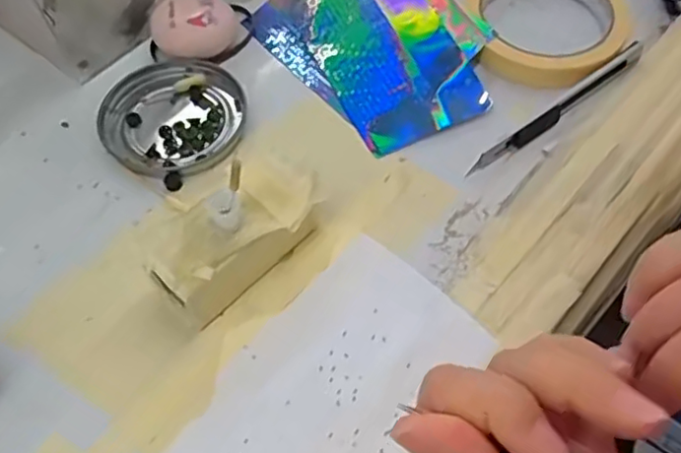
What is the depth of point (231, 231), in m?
0.27
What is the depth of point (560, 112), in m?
0.34
